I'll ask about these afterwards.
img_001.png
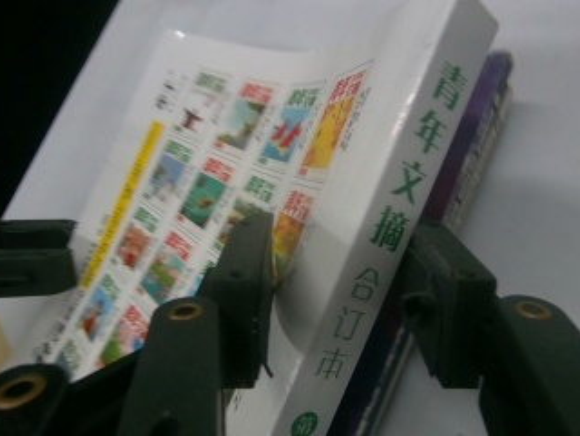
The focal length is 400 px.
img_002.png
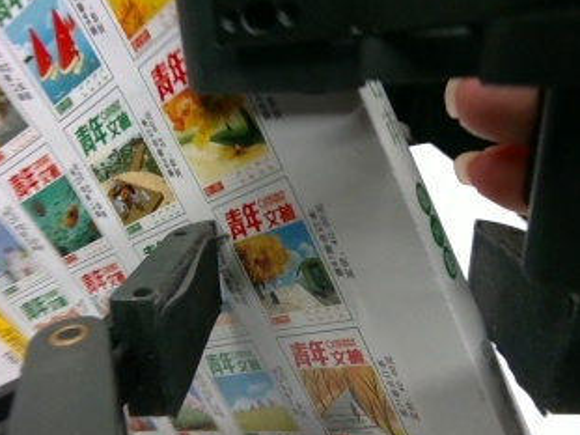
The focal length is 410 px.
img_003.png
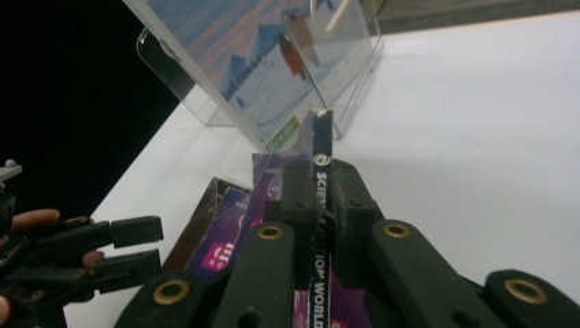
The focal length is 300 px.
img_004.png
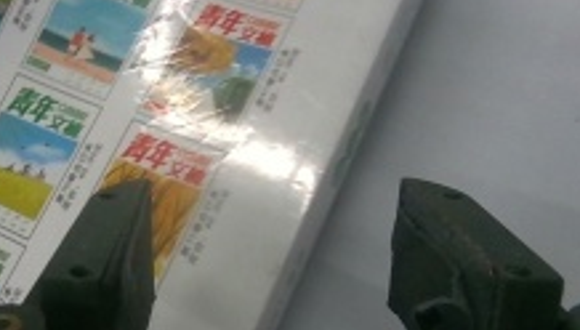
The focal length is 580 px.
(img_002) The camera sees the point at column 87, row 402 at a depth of 64 millimeters.
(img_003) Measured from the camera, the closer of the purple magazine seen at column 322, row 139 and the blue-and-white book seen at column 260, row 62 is the purple magazine.
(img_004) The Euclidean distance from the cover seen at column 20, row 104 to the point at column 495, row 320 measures 114 millimeters.
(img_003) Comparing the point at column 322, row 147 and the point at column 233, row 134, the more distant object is the point at column 233, row 134.
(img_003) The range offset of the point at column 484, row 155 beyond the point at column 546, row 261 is 52 millimeters.
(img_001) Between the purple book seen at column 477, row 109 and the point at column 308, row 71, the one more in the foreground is the purple book seen at column 477, row 109.
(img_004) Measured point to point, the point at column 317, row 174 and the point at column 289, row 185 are 5 millimeters apart.
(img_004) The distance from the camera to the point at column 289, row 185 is 102 millimeters.
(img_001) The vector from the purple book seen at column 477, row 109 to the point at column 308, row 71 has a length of 74 millimeters.
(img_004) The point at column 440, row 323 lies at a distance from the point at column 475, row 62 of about 90 millimeters.
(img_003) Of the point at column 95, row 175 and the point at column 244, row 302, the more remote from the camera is the point at column 95, row 175.
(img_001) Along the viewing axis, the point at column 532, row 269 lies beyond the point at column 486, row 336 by 50 millimeters.
